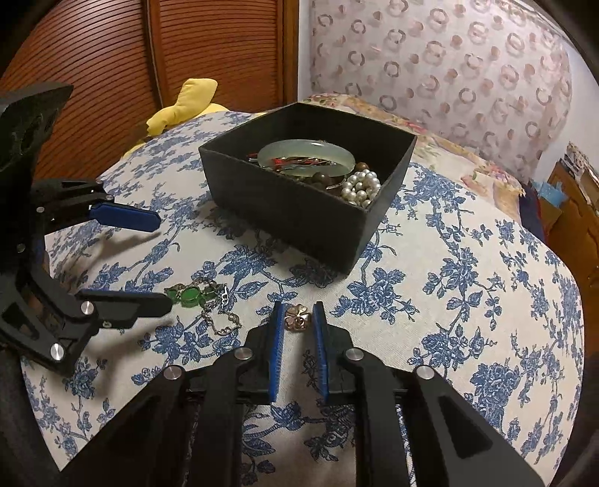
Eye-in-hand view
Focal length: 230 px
1. the depth at the surface at 211,115, in cm? Just the number.
35.1
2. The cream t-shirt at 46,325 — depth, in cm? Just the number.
not in view
3. Find a black box. Give the pixel, then the depth in cm.
300,210, 12.7 cm
4. is the surface at 125,127 behind the surface at 315,88 depth-wise
no
